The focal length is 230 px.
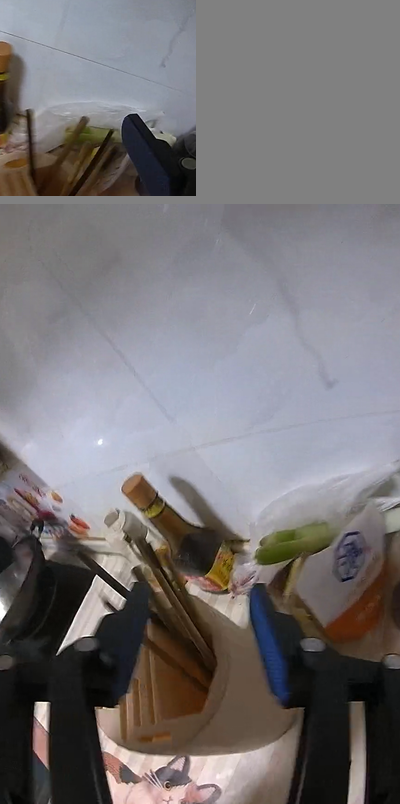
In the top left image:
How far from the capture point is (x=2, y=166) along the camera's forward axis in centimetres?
22.5

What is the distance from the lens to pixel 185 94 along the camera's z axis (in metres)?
0.398

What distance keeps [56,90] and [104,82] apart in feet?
0.285

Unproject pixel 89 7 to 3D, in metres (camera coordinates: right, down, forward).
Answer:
(-0.008, -0.119, 0.289)

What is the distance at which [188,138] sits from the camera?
41.5 centimetres

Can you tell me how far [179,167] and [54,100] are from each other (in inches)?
13.72

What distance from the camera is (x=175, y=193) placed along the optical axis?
0.275ft

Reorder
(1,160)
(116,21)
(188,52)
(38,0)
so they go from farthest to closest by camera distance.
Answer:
1. (188,52)
2. (116,21)
3. (38,0)
4. (1,160)

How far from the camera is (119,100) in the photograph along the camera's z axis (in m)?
0.411

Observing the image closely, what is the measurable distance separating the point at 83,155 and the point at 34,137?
12.5 centimetres

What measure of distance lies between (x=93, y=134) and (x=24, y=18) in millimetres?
218

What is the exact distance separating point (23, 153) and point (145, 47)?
22.4 centimetres

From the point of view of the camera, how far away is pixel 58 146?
398mm

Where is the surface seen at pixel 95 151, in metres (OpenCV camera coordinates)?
(-0.001, 0.084, 0.358)

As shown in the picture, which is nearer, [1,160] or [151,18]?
[1,160]

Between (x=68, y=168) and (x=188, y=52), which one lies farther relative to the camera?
(x=188, y=52)

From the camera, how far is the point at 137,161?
0.368 feet

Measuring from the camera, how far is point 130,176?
16.46 inches

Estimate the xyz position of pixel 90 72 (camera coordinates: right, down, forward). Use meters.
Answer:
(-0.012, -0.040, 0.370)

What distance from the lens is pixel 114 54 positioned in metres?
0.344

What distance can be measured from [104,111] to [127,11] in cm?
18.2

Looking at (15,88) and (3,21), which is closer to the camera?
(3,21)

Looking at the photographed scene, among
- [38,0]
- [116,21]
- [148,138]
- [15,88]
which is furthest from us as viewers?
[15,88]
